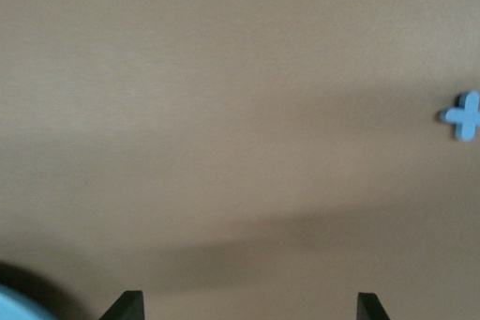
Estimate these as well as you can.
Side of the gripper the blue cross-shaped letter seen at (467, 117) is on (as seen in the image): right
best vertical move in the frame to get away from the blue cross-shaped letter seen at (467, 117): down
